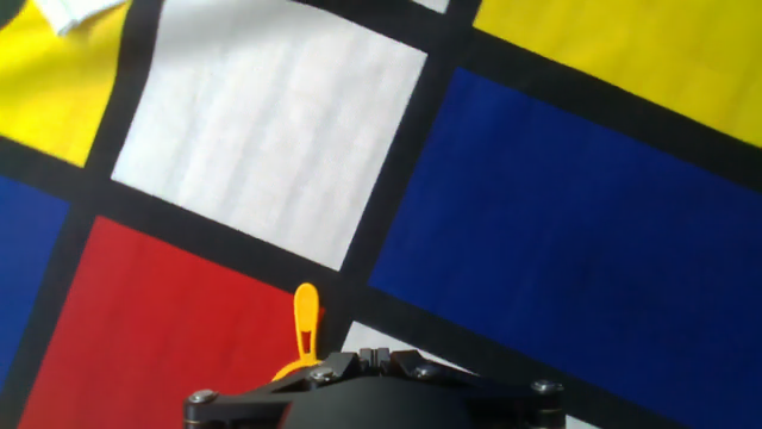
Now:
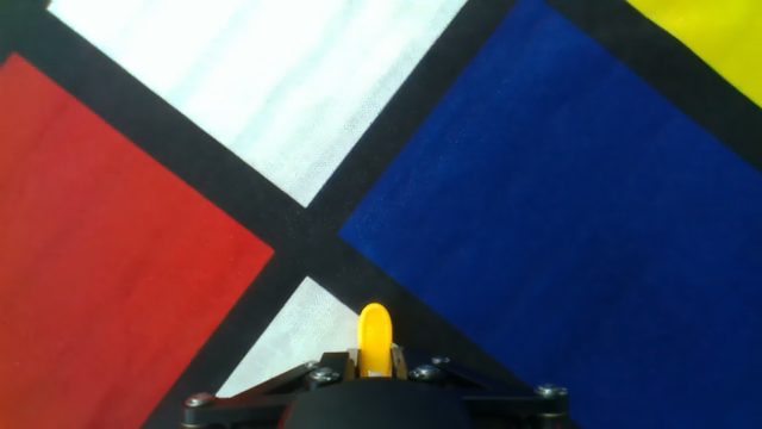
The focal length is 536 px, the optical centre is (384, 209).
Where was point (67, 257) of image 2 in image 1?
[179, 353]
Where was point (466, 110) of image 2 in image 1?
[436, 168]
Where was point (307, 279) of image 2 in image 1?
[354, 322]
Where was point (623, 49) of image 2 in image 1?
[541, 90]
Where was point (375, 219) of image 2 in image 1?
[391, 266]
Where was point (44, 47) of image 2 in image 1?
[117, 207]
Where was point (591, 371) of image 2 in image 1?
[580, 334]
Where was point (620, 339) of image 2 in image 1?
[596, 305]
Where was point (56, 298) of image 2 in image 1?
[180, 384]
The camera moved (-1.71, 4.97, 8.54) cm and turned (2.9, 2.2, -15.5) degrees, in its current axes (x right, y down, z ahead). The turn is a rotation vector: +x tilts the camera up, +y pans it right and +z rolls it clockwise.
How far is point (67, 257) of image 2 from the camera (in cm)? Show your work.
Same point in image 1: (179, 353)
Lens distortion: small
With the camera's turn undone = (179, 353) rotated by (-2.9, -2.2, 15.5) degrees = (117, 320)
Parallax in y = 320 - 257 = 63 px
Pixels from centre = 320 - 209 = 111 px
Depth = (focal length × move down - pixels from centre × move ahead) / parallax = (536 × 4.97 - 111 × 8.54) / 63 = (2663.92 - 947.94) / 63 = 1715.98 / 63 = 27.2 cm
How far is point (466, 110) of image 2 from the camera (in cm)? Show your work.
Same point in image 1: (436, 168)
Lens distortion: small
With the camera's turn undone = (436, 168) rotated by (-2.9, -2.2, 15.5) degrees = (421, 208)
Parallax in y = 208 - 110 = 98 px
Pixels from centre = 208 - 209 = -1 px
Depth = (focal length × move down - pixels from centre × move ahead) / parallax = (536 × 4.97 - (-1) × 8.54) / 98 = (2663.92 - (-8.54)) / 98 = 2672.46 / 98 = 27.3 cm
